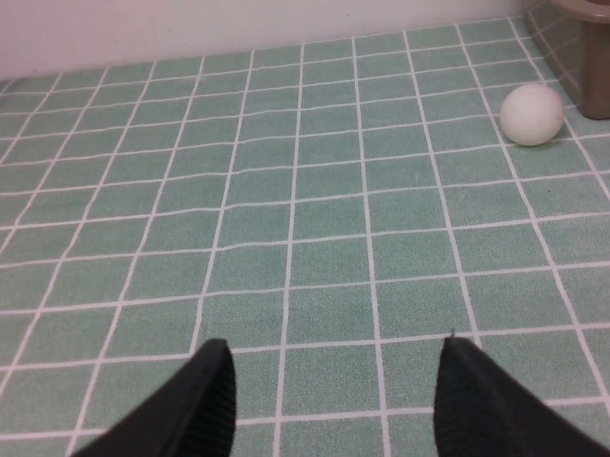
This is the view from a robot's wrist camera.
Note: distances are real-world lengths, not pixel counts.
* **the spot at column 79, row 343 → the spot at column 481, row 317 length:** 210 mm.
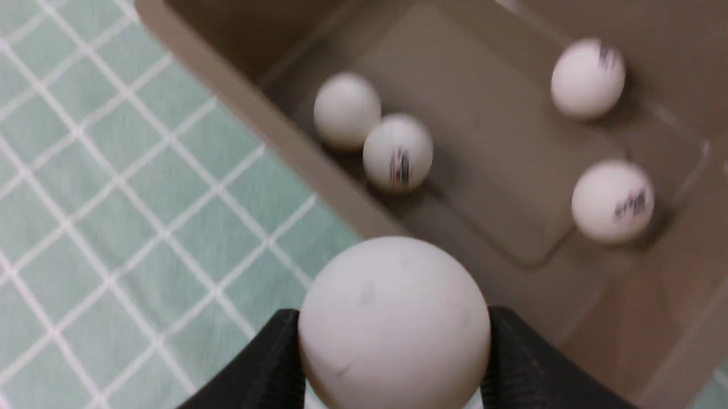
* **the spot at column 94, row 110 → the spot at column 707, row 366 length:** 339 mm.
